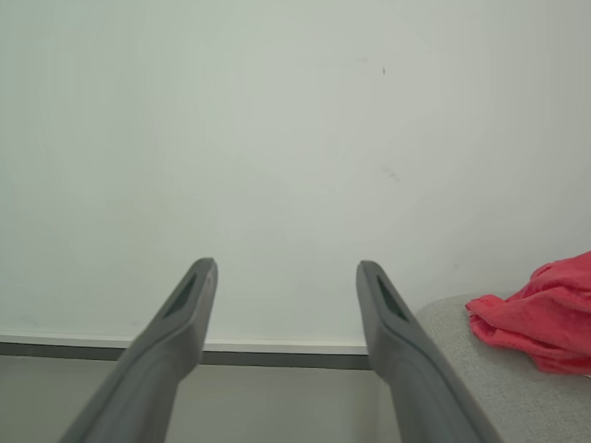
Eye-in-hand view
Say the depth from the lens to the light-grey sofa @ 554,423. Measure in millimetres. About 248 millimetres
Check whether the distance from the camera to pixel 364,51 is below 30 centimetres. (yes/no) No
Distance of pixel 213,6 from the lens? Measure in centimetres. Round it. About 55 centimetres
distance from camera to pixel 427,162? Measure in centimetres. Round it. About 60 centimetres
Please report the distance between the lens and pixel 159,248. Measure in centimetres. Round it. About 70 centimetres
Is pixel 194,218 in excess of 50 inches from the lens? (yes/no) No
